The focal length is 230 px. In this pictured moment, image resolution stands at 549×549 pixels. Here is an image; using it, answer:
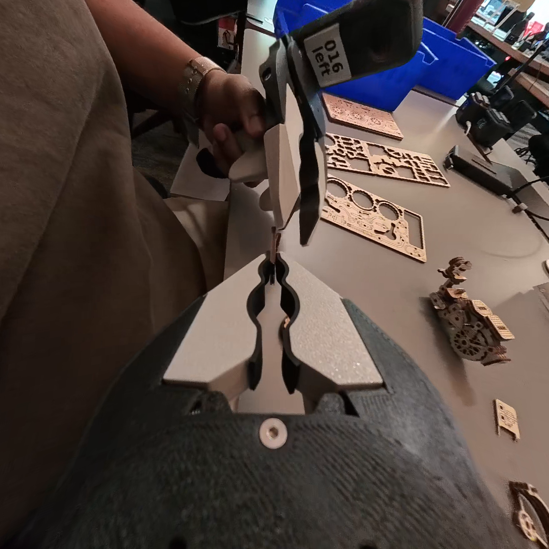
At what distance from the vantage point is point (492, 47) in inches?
70.63

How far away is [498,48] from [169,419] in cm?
289.7

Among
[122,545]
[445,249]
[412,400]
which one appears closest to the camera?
[122,545]

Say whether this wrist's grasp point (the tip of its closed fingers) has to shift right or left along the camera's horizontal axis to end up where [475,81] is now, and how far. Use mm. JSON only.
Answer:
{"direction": "right", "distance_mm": 596}

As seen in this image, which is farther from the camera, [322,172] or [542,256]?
[542,256]

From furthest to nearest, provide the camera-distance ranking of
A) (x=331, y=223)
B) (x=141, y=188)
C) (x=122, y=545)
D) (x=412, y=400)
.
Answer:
(x=331, y=223)
(x=141, y=188)
(x=412, y=400)
(x=122, y=545)

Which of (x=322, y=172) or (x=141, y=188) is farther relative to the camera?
(x=141, y=188)

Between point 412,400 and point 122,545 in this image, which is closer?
point 122,545

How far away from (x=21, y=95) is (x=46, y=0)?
0.060 metres

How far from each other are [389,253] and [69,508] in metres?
0.316

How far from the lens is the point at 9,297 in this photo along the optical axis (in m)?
0.090

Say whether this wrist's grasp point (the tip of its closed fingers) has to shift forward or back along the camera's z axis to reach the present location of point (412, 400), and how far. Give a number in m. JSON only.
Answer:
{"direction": "back", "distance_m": 0.093}

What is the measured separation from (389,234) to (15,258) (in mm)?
341

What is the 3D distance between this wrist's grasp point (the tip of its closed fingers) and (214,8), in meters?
1.099

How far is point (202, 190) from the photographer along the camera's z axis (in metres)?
0.927

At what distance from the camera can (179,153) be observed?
125.2 cm

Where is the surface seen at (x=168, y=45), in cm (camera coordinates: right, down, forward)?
(-9.8, -21.3, 21.4)

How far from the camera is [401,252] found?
29.4 cm

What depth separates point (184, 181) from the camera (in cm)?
90.6

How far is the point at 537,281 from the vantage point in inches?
13.88

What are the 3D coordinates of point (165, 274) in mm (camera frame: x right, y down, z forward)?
(-91, 0, 194)

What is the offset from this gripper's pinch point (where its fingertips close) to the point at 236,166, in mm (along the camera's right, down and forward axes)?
(-29, -68, 24)

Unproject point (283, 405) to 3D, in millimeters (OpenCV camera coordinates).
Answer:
(7, 99, 173)

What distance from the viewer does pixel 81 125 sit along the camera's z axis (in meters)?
0.129

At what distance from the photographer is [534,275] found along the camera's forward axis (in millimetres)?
357

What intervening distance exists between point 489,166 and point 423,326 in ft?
1.485

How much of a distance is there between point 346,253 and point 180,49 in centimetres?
25.9
